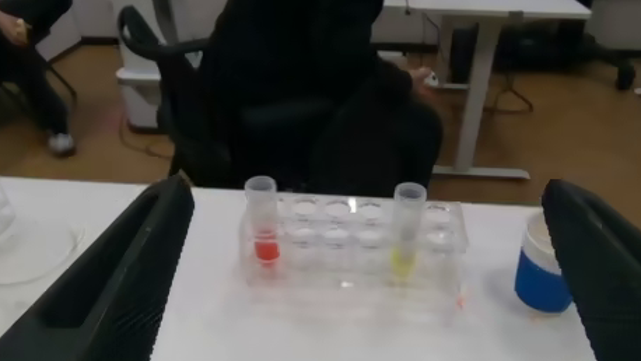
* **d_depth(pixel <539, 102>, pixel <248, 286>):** 2.057 m
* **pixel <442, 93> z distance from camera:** 2.723 m
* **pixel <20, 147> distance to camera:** 2.200 m
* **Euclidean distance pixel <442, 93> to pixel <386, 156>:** 1.716 m
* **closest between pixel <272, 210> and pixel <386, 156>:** pixel <272, 210>
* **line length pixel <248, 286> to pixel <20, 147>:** 2.183 m
